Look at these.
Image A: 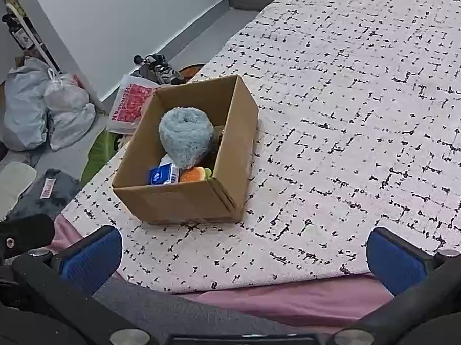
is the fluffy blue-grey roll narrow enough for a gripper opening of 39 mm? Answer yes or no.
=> no
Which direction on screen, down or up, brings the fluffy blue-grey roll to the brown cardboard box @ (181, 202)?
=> down
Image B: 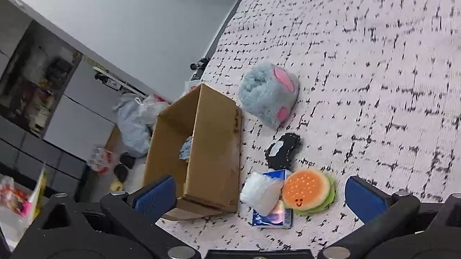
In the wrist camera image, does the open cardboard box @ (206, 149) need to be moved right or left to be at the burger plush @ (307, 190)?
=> right
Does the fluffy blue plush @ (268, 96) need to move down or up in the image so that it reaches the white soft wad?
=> down
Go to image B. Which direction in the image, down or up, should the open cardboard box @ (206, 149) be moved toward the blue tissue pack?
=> down
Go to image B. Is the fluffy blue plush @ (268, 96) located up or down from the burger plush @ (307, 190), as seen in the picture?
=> up
